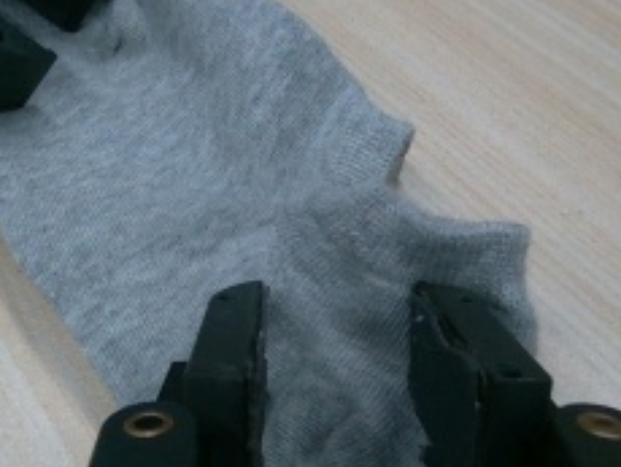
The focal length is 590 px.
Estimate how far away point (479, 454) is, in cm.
7.0
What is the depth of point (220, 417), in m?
0.070
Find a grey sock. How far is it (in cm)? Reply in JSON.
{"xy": [187, 171], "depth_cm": 12.7}
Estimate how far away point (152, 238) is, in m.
0.117
